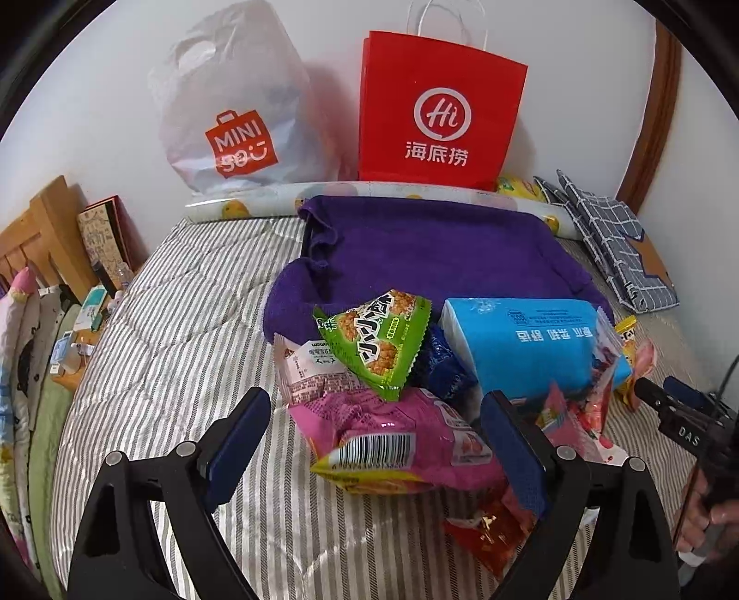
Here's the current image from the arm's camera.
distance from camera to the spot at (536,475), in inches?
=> Around 2.4 in.
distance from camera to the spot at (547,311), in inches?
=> Around 7.5 in.
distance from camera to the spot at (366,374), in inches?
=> Around 5.9 in.
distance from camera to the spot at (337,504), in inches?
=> Around 5.6 in.
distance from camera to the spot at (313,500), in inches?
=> Around 5.6 in.
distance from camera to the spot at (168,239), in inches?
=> Around 12.8 in.
